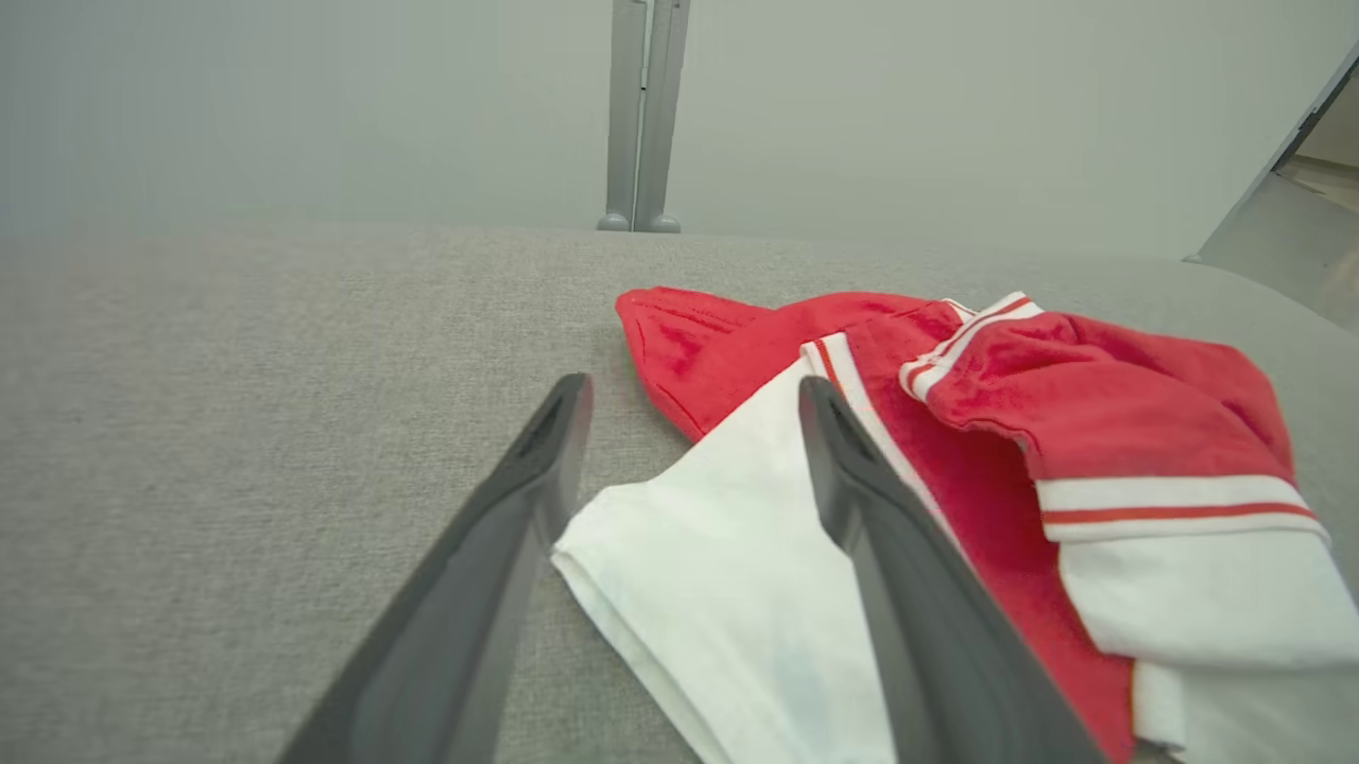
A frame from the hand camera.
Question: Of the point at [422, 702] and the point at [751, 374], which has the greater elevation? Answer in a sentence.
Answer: It's the point at [422, 702].

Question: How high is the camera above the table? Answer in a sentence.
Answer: The camera is at 15.0 cm.

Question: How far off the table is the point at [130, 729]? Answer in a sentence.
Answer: Its height is 0.0 cm.

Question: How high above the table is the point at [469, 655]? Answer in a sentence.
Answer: Its height is 8.3 cm.

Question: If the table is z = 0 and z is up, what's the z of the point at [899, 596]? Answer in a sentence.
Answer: Its height is 8.7 cm.

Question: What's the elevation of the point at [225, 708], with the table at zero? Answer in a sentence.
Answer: Its height is 0.0 cm.

